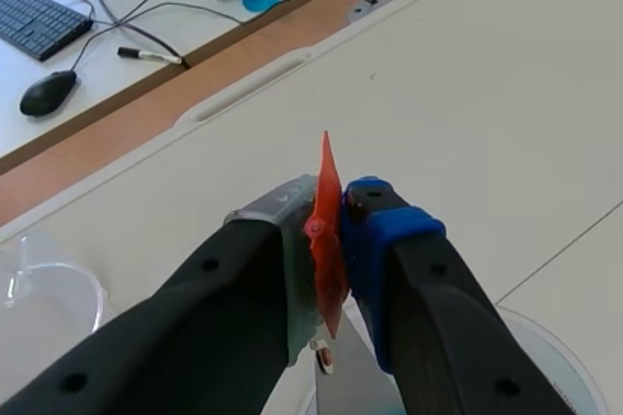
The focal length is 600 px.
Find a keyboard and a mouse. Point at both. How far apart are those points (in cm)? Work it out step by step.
Keyboard: pixel (29, 20), depth ≈ 108.6 cm
Mouse: pixel (46, 96), depth ≈ 88.0 cm
Offset across the image ≈ 23.3 cm
Depth offset = 108.6 - 88.0 = 20.6 cm
Total distance = sqrt(offset across the image^2 + depth offset^2) = sqrt(23.3^2 + 20.6^2) = 31.1 cm
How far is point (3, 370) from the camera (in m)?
0.327
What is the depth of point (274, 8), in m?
0.963
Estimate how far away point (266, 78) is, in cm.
47.6
